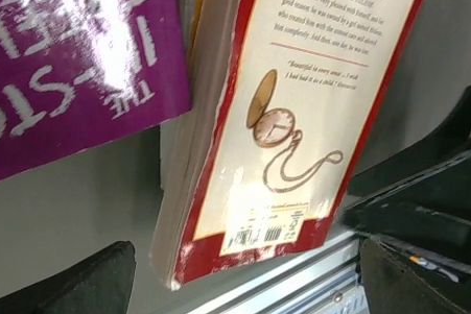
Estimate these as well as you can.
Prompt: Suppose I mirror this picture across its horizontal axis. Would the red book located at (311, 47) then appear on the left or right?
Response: Right.

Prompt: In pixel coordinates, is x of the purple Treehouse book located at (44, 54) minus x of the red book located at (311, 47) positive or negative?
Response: Negative.

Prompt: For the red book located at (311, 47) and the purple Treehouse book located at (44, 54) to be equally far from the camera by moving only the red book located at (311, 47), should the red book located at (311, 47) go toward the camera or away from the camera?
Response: Toward the camera.

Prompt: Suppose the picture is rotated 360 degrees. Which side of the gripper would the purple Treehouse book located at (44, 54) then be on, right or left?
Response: Left.

